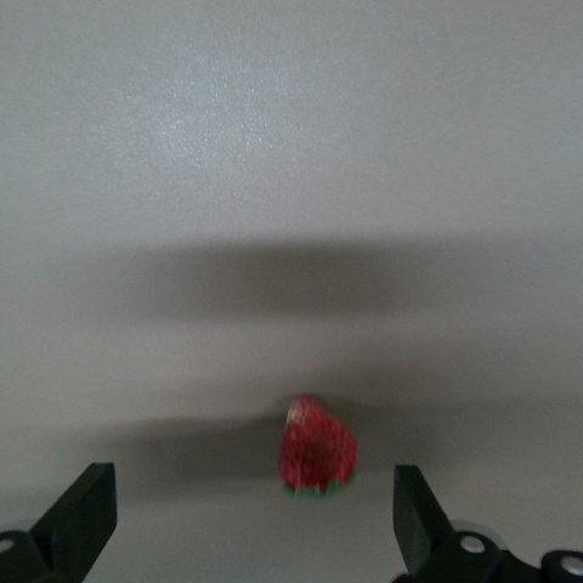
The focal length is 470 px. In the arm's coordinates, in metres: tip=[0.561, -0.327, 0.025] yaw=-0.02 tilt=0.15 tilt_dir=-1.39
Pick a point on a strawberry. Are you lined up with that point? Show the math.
Strawberry: at (318, 450)
Spot straight below the gripper: (258, 431)
Offset right in the image ≈ 0.024 m
Offset up in the image ≈ 0.001 m
Image right, in the arm's axes = (cos(yaw), sin(yaw)) = (cos(-0.02), sin(-0.02)) = (1.000, -0.020)
Image up, in the arm's axes = (-sin(yaw), cos(yaw)) = (0.020, 1.000)
Move = offset right * image right + offset up * image up = 0.024 * (1.000, -0.020) + 0.001 * (0.020, 1.000) = (0.024, 0.001) m
New position = tip + move = (0.561, -0.327) + (0.024, 0.001) = (0.585, -0.326) m
Distance to move = sqrt(0.024^2 + 0.001^2) = 0.024 m
Lined up (within 0.02 m)? 0.024 >= 0.02, so no
